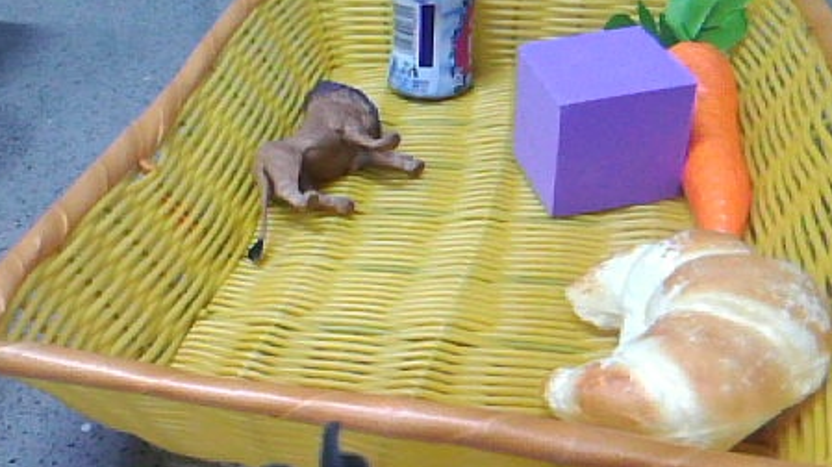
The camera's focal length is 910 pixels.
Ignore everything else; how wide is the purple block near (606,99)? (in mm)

It measures about 80 millimeters.

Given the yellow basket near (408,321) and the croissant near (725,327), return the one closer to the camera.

The croissant, it seems.

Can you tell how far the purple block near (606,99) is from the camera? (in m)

Estimated at 0.382 meters.

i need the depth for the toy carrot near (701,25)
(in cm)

It's 47.6 centimeters away.

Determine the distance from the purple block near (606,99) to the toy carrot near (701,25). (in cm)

Looks like 13.6 centimeters.

